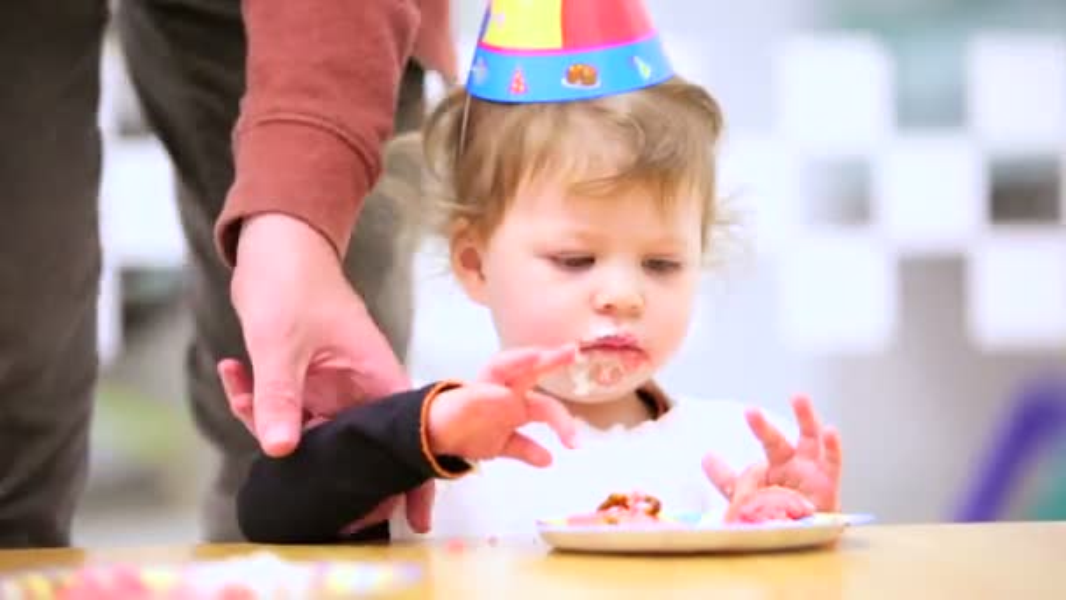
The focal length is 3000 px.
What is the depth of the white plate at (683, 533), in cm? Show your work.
Endpoints: (538, 533), (866, 522)
True size ≈ 18.1 cm
Apparent size = √((866 − 538)² + (533 − 522)²) = 328 px
Depth = focal length × true size / apparent size = 3000 × 18.1 / 328 = 165.5 cm
